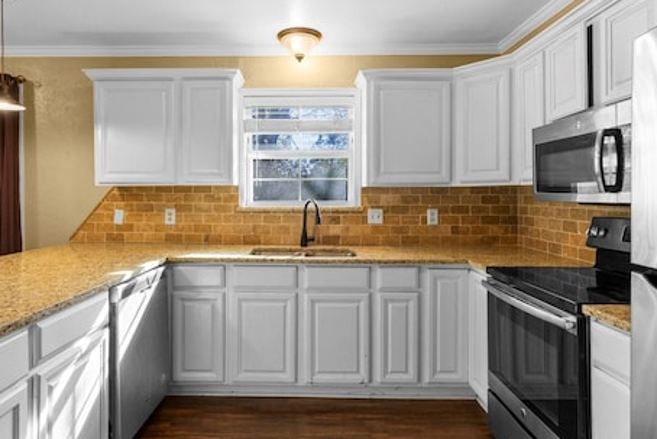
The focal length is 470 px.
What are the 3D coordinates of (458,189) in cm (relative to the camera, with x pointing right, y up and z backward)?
(96, 23, -356)

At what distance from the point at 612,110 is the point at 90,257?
2713 mm

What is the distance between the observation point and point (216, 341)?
289 centimetres

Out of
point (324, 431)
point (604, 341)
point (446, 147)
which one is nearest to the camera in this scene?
point (604, 341)

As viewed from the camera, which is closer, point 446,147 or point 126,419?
point 126,419

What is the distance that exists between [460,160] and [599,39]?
1.18 meters

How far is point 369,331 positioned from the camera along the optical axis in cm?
290

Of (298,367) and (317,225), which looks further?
(317,225)

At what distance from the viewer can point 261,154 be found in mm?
3609

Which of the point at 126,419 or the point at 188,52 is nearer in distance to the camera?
the point at 126,419

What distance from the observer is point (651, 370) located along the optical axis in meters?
1.13

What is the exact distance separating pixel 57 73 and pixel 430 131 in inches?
110

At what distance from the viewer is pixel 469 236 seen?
3562 millimetres

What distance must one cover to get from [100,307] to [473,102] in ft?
8.26

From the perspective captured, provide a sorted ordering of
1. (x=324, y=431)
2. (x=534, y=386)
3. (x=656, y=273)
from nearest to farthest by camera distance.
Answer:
1. (x=656, y=273)
2. (x=534, y=386)
3. (x=324, y=431)

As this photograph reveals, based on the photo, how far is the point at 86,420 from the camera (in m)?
1.86

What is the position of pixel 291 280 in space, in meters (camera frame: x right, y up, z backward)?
(-0.23, -0.37, -2.87)

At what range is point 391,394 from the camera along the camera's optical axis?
116 inches

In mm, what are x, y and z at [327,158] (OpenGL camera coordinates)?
(-11, 475, -3632)

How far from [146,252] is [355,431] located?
163 cm

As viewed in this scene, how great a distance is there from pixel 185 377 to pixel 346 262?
4.00 feet

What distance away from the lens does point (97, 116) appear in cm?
310

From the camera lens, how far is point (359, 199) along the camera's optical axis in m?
3.60
